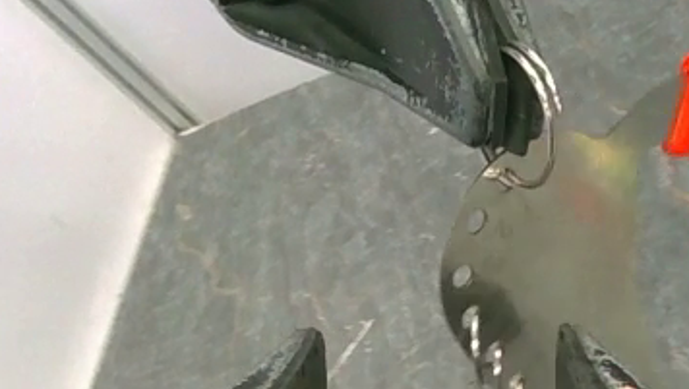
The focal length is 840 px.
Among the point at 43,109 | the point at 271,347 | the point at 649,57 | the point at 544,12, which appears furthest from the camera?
the point at 43,109

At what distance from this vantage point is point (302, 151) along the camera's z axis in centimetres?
89.1

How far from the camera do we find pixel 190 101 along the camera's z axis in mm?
1081

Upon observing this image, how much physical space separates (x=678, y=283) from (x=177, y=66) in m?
0.687

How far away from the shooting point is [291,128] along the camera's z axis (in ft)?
3.058

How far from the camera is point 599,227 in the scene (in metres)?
0.140

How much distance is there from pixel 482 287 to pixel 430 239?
0.571 metres

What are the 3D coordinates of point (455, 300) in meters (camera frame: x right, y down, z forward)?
(0.019, 0.018, 0.136)

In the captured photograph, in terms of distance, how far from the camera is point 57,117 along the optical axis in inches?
37.74

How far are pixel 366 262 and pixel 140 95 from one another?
0.458 m

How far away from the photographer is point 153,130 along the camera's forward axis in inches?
42.31

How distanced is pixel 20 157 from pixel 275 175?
260 mm

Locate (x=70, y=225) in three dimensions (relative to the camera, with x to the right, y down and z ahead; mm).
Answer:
(-287, 35, 933)

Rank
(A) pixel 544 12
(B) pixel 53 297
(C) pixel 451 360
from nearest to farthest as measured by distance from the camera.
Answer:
(C) pixel 451 360
(A) pixel 544 12
(B) pixel 53 297

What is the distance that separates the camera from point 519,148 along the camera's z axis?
0.440 feet

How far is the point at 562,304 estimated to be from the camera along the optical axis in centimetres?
13.9

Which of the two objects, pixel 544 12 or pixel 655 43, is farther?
pixel 544 12

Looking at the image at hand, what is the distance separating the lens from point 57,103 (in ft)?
3.164

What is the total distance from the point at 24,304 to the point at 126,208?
0.184m

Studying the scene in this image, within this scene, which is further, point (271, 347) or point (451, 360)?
point (271, 347)

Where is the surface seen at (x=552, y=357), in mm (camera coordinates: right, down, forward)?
(36, 28, 139)

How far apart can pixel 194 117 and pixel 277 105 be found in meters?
0.166

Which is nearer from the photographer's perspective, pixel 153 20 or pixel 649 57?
pixel 649 57
